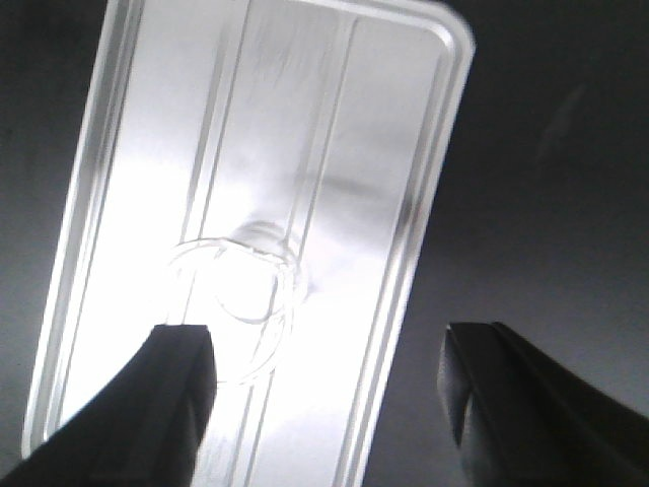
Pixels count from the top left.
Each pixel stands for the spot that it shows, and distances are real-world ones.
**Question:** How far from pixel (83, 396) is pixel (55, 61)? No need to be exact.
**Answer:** roughly 147mm

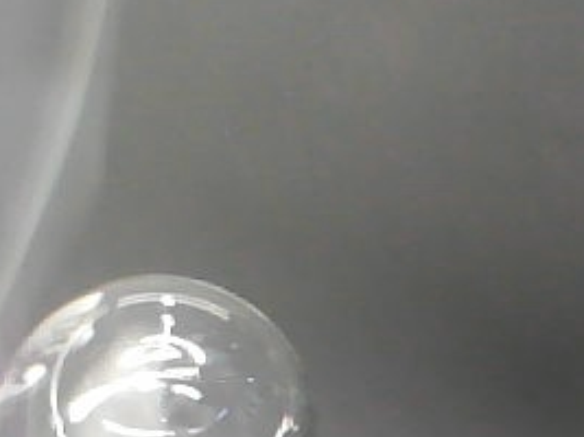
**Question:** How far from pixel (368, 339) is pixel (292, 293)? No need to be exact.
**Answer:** roughly 38mm

